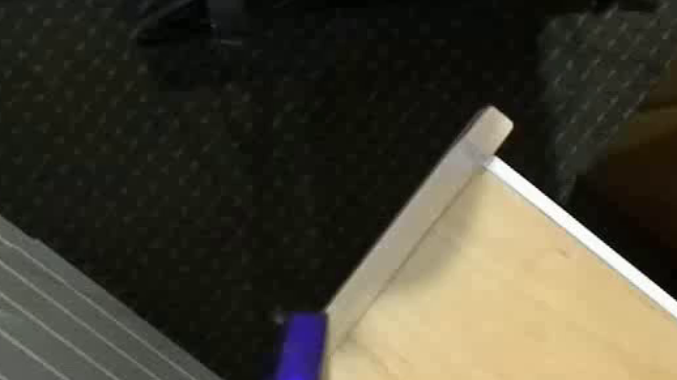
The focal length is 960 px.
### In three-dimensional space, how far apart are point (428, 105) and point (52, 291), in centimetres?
53.6 centimetres

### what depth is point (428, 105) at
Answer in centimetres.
126.2 centimetres

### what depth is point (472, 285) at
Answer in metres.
0.540 metres

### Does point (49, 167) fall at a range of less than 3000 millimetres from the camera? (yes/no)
Yes

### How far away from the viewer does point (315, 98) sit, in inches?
49.9 inches

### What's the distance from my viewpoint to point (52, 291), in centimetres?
97.5 centimetres

